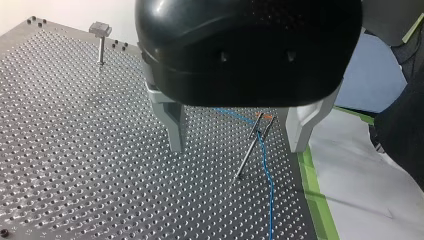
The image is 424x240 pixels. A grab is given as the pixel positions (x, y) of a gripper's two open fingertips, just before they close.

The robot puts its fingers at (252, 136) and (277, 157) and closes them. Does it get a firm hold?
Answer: No

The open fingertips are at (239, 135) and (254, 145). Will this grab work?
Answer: No

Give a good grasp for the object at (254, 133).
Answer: [[247, 126], [266, 136]]

